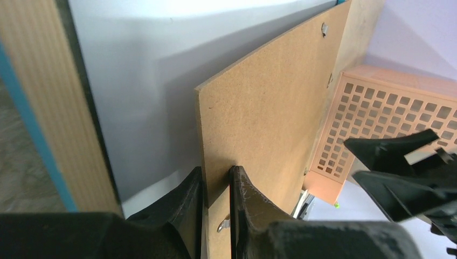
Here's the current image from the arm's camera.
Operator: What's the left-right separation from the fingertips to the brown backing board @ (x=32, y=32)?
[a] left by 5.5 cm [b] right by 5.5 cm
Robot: [a]
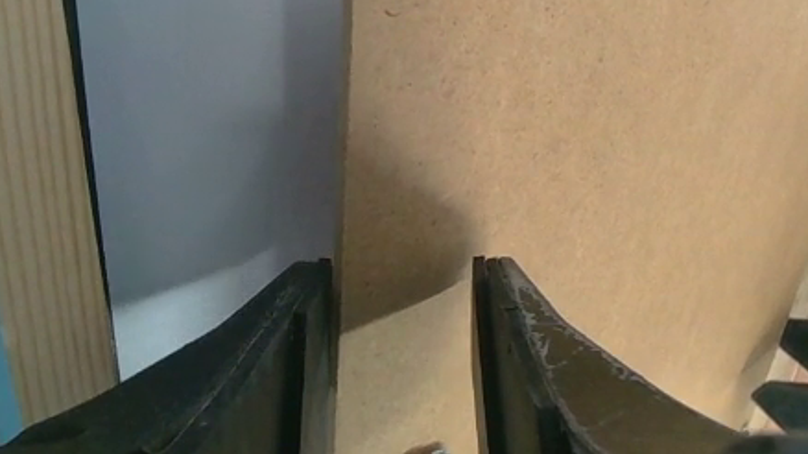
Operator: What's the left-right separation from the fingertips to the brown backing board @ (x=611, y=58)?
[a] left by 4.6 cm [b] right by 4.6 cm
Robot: [b]
